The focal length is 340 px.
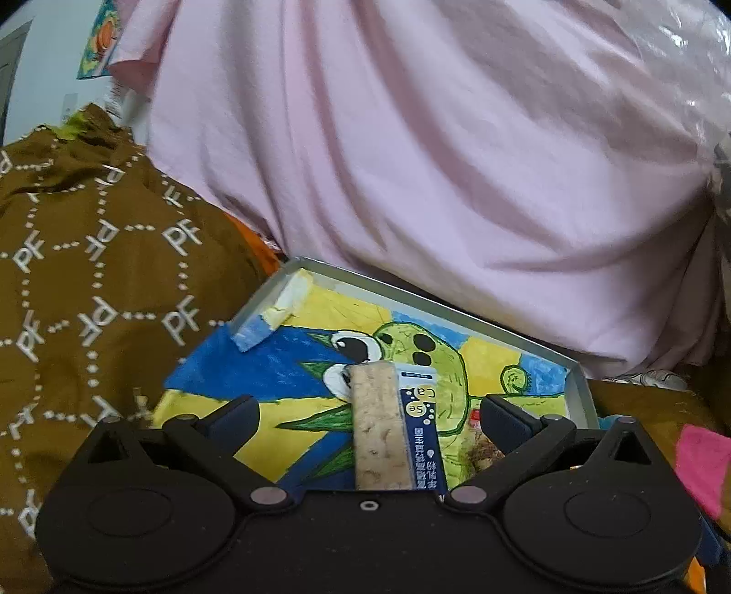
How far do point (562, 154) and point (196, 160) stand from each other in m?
0.427

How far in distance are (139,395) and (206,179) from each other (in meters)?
0.272

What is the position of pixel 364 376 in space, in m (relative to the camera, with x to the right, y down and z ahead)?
(-0.004, 0.048, 0.262)

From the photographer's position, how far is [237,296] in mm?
280

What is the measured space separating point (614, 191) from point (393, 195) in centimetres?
27.0

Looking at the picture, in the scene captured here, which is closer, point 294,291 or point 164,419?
point 164,419

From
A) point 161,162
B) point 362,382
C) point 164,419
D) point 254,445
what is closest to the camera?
point 164,419

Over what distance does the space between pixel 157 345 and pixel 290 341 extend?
130 millimetres

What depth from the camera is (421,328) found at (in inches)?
14.38

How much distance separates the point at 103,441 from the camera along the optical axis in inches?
2.79

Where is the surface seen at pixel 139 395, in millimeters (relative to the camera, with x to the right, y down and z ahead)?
(-154, 55, 187)

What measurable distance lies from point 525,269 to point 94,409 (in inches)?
16.11

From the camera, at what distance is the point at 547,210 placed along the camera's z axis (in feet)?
1.044

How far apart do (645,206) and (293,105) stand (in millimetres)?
428

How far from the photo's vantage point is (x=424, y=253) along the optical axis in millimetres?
333

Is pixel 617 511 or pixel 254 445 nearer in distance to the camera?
pixel 617 511

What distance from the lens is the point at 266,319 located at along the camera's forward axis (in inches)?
12.02

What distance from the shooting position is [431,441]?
24.6 centimetres

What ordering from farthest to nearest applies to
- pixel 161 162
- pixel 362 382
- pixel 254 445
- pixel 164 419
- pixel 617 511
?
pixel 161 162, pixel 362 382, pixel 254 445, pixel 164 419, pixel 617 511

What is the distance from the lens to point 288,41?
277mm

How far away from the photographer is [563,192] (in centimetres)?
31.6

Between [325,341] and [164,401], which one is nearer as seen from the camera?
[164,401]

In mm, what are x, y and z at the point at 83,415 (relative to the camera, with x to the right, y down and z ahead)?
(-185, 65, 156)
